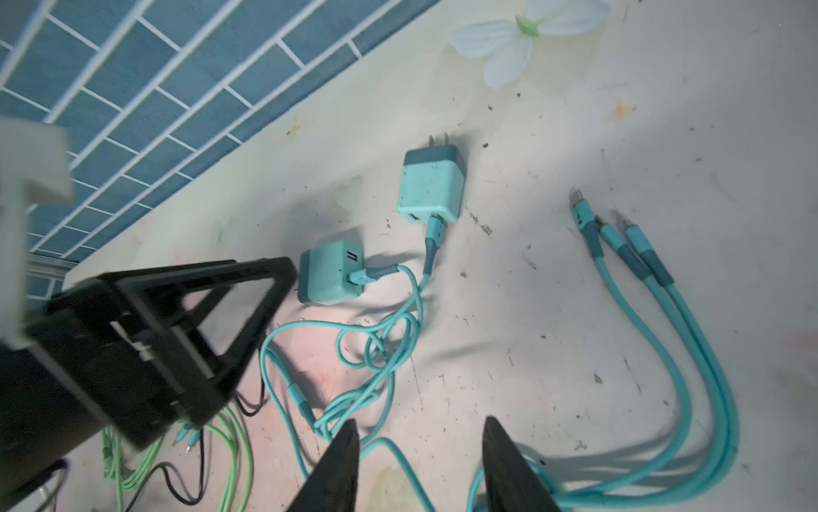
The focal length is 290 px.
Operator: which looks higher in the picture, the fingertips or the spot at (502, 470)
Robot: The fingertips
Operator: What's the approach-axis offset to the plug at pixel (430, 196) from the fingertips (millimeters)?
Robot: 129 mm
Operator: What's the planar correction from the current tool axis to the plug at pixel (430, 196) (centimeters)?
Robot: Right by 1.2 cm, up by 4.1 cm
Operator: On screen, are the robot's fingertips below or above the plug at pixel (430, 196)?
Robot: Below
